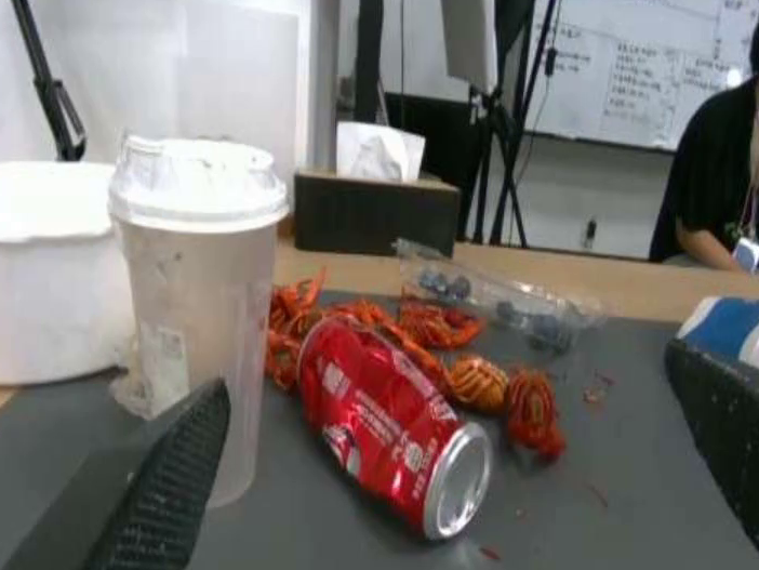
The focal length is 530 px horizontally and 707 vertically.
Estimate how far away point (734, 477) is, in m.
0.095
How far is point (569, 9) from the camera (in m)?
2.452
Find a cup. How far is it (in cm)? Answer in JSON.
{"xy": [196, 208], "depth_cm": 23.4}
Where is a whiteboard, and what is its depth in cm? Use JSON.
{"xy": [657, 15], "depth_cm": 248.6}
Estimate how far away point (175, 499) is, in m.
0.094
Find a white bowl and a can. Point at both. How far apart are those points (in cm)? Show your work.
White bowl: pixel (1, 259), depth ≈ 33.4 cm
Can: pixel (390, 429), depth ≈ 29.9 cm
Gap in the image plane ≈ 26.3 cm
Depth gap = 33.4 - 29.9 = 3.5 cm
Straight-line distance = √(gap in the image plane² + depth gap²) = √(26.3² + 3.5²) = 26.5 cm
